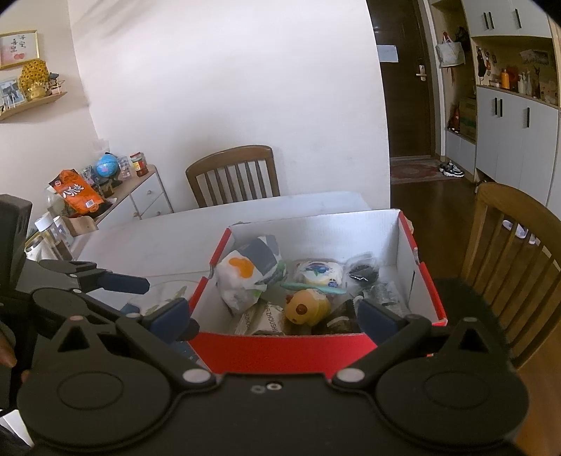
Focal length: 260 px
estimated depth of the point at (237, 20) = 35.2 inches
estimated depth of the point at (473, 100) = 62.9 inches
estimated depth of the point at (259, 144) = 49.9 inches
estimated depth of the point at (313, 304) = 12.1 inches
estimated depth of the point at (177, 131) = 48.8 inches
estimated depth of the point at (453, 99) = 80.0 inches
